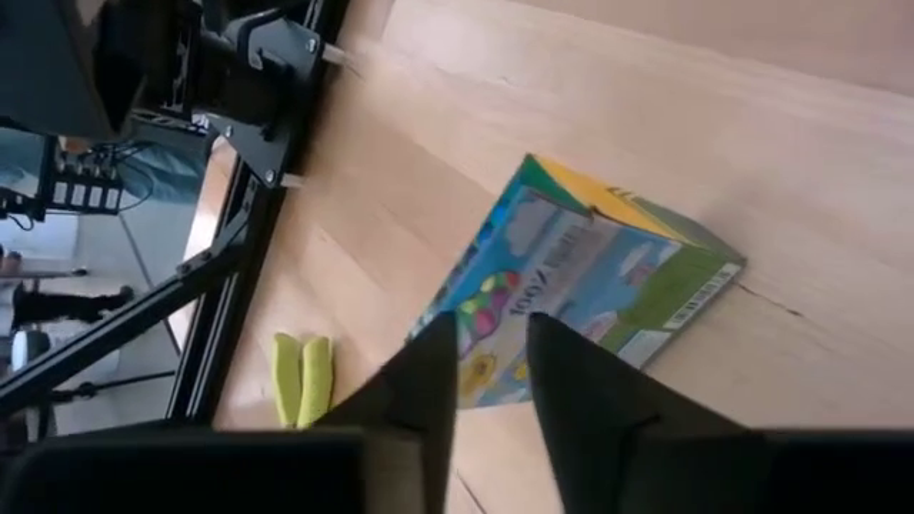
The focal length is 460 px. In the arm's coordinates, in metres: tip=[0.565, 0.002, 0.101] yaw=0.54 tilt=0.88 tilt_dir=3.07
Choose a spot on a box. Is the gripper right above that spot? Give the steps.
Box: pixel (581, 254)
Where the gripper would land: (610, 324)
Error right in the image ≈ 0.014 m (as if seen from straight overhead; perspective puts the point's pixel left of the landing spot)
Error up in the image ≈ 0.019 m
Image right, in the arm's axes = (cos(yaw), sin(yaw)) = (cos(0.54), sin(0.54)) = (0.858, 0.514)
Image up, in the arm's axes = (-sin(yaw), cos(yaw)) = (-0.514, 0.858)
Move = error right × image right + error up × image up = 0.014 × (0.858, 0.514) + 0.019 × (-0.514, 0.858) = (0.002, 0.023) m
Target = tip + move = (0.565, 0.002) + (0.002, 0.023) = (0.567, 0.025) m
Distance to move = √(0.002² + 0.023²) = 0.023 m
Lined up (within 0.02 m)? 0.023 ≥ 0.02, so no
